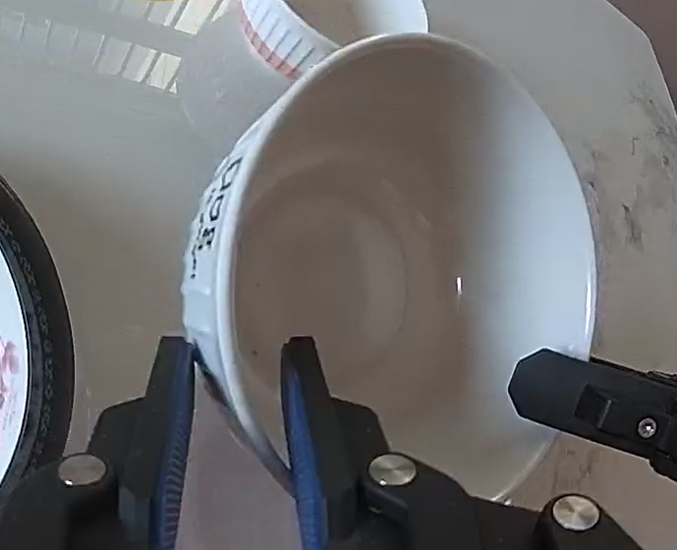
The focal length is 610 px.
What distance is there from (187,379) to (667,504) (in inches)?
18.99

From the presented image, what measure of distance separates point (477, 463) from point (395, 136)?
0.294 ft

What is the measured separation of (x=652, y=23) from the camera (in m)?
1.443

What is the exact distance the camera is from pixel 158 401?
0.090 metres

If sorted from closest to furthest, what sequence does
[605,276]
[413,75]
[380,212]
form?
[413,75] < [380,212] < [605,276]

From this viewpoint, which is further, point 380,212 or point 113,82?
point 113,82

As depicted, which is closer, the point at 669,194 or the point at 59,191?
the point at 59,191

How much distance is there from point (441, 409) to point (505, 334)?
28mm

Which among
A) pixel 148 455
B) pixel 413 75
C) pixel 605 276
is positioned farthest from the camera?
pixel 605 276

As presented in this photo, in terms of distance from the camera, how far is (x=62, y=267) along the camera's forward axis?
9.06 inches

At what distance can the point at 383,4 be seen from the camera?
0.337 metres

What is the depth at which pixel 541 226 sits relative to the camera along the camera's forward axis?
0.525 ft

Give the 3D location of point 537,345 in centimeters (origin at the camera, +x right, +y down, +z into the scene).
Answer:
(5.7, 2.1, 16.4)

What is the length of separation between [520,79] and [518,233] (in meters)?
0.368

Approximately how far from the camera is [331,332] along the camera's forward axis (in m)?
0.164

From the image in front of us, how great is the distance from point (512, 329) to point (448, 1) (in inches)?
15.14

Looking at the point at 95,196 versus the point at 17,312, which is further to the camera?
the point at 95,196

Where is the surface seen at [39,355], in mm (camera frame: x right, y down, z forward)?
(-101, 30, 189)

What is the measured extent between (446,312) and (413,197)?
0.036 m

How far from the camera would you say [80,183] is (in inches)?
9.66

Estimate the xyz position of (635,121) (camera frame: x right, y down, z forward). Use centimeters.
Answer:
(33.7, -15.7, 60.0)

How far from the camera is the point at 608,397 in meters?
0.143

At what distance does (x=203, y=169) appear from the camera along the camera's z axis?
28.3cm
